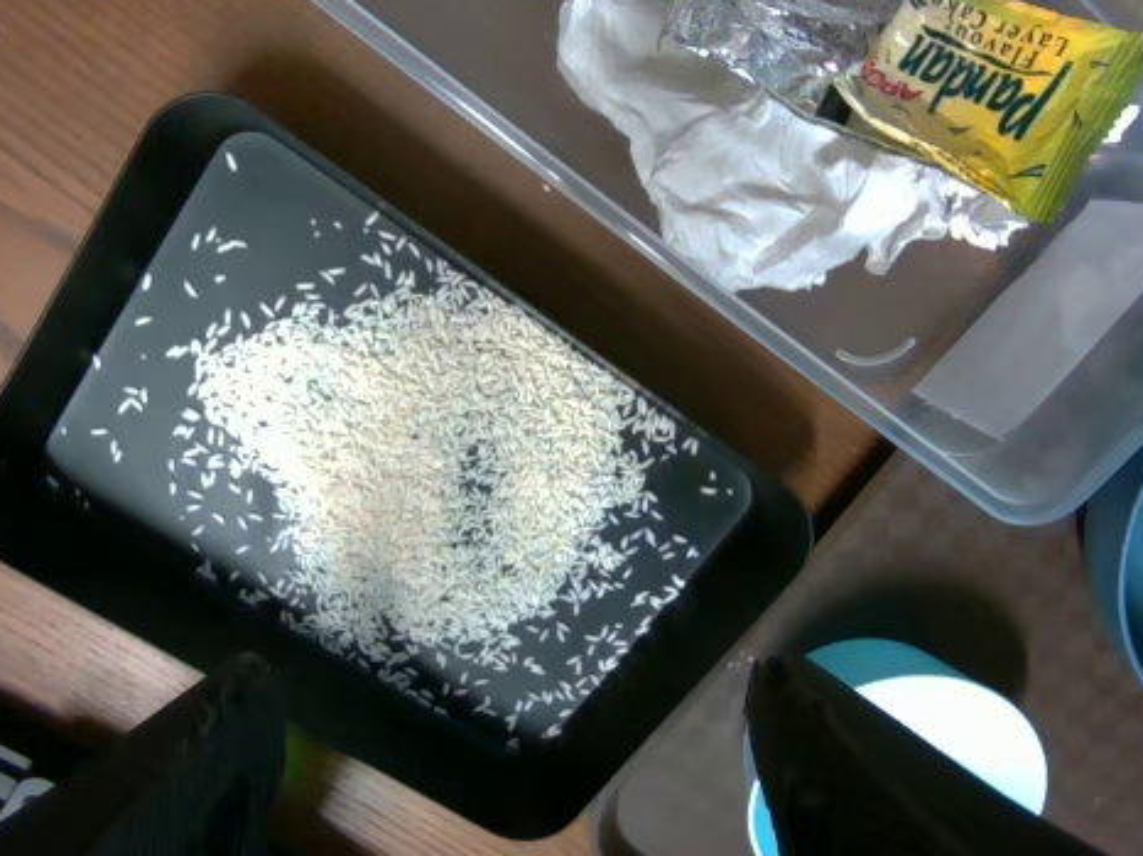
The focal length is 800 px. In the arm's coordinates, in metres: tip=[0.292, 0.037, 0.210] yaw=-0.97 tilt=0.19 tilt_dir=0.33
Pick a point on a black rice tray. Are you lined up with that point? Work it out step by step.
Black rice tray: pixel (123, 501)
Where the gripper would land: (477, 349)
Error right in the image ≈ -0.144 m
Error up in the image ≈ -0.063 m
Image right, in the arm's axes = (cos(yaw), sin(yaw)) = (cos(-0.97), sin(-0.97)) = (0.565, -0.825)
Image up, in the arm's axes = (-sin(yaw), cos(yaw)) = (0.825, 0.565)
Move = error right × image right + error up × image up = -0.144 × (0.565, -0.825) + (-0.063) × (0.825, 0.565) = (-0.133, 0.083) m
Goal = tip + move = (0.292, 0.037) + (-0.133, 0.083) = (0.159, 0.120) m
Distance to move = √((-0.133)² + 0.083²) = 0.157 m
Lined up (within 0.02 m)? 0.157 ≥ 0.02, so no
